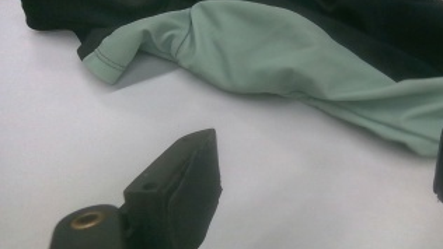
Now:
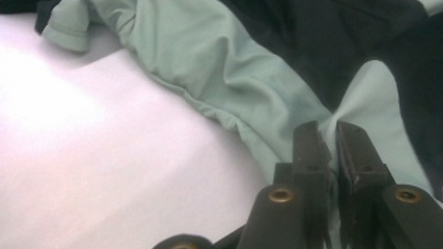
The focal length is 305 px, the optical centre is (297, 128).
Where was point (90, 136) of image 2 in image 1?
[88, 174]
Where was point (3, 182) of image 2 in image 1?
out of view
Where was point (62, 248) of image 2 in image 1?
out of view
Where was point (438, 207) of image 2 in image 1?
on the gripper
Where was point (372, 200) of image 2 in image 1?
on the gripper
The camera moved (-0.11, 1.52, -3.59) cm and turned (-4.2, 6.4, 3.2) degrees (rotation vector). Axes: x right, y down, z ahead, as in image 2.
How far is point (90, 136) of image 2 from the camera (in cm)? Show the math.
In image 1: (88, 174)
Lens distortion: small
With the camera's turn undone = (88, 174) rotated by (4.2, -6.4, -3.2) degrees = (39, 168)
Disparity in x = 39 − 90 = -51 px
Pixels from centre = 39 − 297 = -258 px
Depth = (focal length × move right − pixels from centre × move ahead) ÷ disparity = (305 × (-0.11) − (-258) × (-3.59)) ÷ (-51) = (-33.55 − 926.22) ÷ (-51) = -959.77 ÷ (-51) = 18.8 cm
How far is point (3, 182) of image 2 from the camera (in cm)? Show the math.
In image 1: out of view, so can't triangulate
Depth by eye ≈ 16.4 cm
